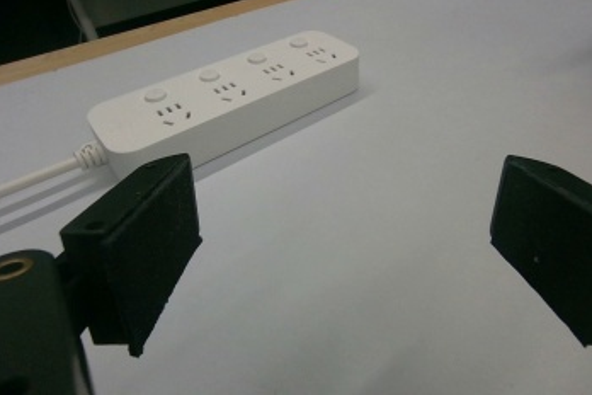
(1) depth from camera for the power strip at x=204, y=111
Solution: 0.245 m
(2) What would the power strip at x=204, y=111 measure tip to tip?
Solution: 0.195 m
